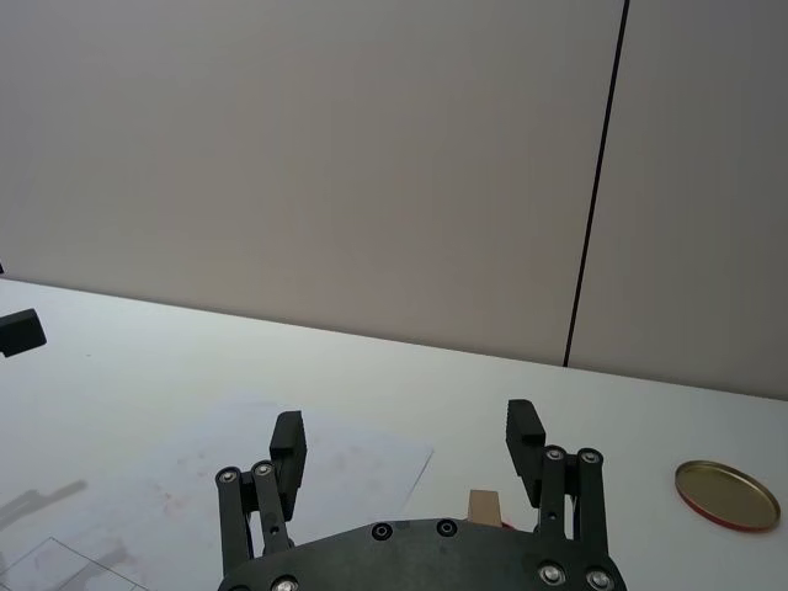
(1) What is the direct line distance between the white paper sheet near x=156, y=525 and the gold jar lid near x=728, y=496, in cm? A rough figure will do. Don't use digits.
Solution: Forty-one centimetres
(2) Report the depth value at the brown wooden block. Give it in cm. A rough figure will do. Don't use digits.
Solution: Thirty centimetres
